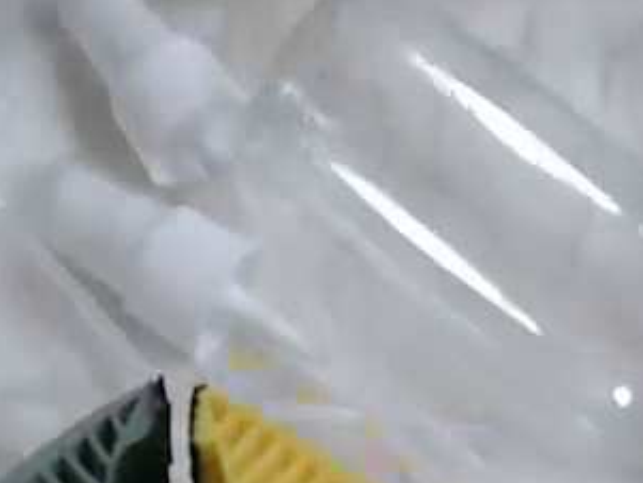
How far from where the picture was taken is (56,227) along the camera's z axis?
0.596 ft

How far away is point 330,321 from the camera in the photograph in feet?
0.632

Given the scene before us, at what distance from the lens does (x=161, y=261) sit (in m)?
0.179

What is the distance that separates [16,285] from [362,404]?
7.1 cm

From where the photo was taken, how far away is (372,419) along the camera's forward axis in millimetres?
193

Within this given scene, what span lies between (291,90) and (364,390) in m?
0.061

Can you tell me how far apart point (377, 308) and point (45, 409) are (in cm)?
6.7

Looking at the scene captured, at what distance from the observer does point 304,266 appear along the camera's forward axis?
0.193 meters

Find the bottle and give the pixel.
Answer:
(509,236)

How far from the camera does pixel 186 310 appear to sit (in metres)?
0.179

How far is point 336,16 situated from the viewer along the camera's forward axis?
0.652 ft

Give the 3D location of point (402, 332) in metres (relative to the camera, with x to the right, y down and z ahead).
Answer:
(0.016, 0.018, 0.194)

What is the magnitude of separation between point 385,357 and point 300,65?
0.200 ft

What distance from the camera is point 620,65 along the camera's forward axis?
0.207 m

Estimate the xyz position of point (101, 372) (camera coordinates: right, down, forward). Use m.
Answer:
(-0.042, 0.025, 0.181)
